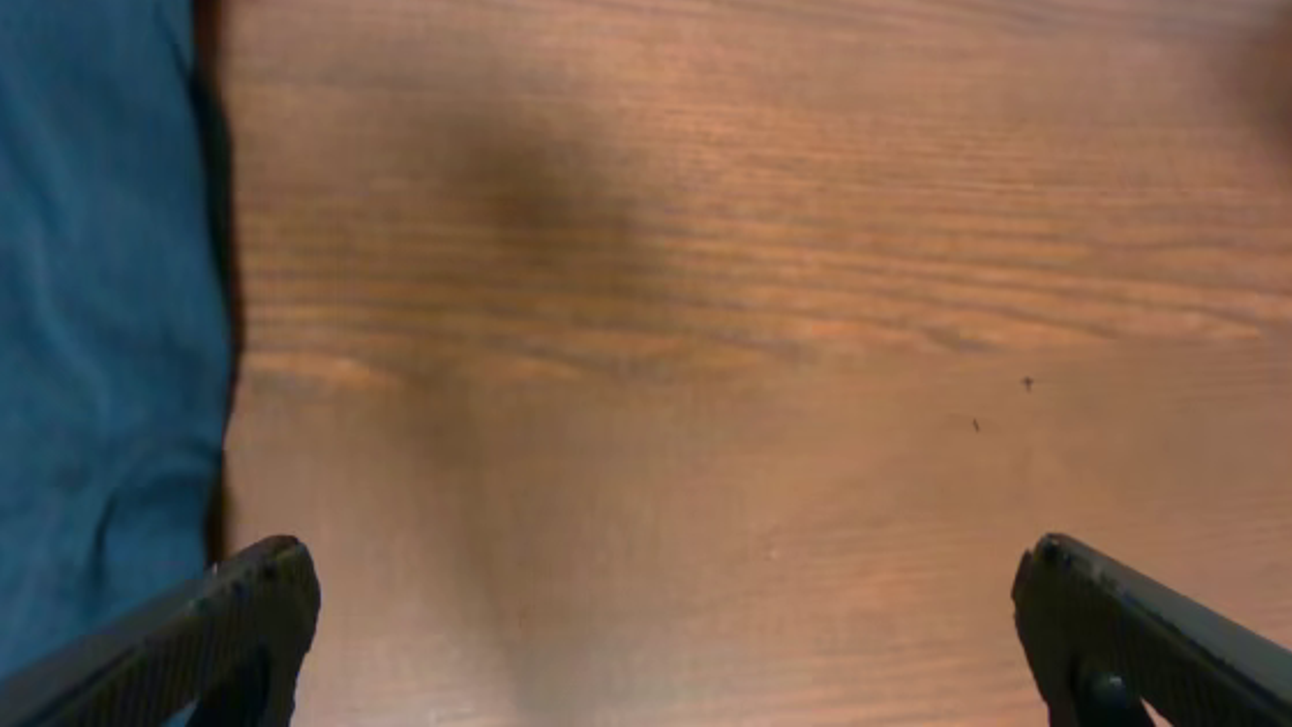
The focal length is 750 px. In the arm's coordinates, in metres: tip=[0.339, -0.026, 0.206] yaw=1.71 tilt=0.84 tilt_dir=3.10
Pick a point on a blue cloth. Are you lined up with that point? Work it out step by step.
Blue cloth: at (77, 310)
Going straight down, the gripper lands at: (554, 591)
Offset right in the image ≈ -0.180 m
Offset up in the image ≈ 0.093 m
Image right, in the arm's axes = (cos(yaw), sin(yaw)) = (cos(1.71), sin(1.71)) = (-0.139, 0.990)
Image up, in the arm's axes = (-sin(yaw), cos(yaw)) = (-0.990, -0.139)
Move = offset right × image right + offset up × image up = -0.180 × (-0.139, 0.990) + 0.093 × (-0.990, -0.139) = (-0.067, -0.191) m
Target = tip + move = (0.339, -0.026) + (-0.067, -0.191) = (0.272, -0.217) m
Length of the move = √((-0.067)² + (-0.191)²) = 0.202 m
Lined up (within 0.02 m)? 0.202 ≥ 0.02, so no
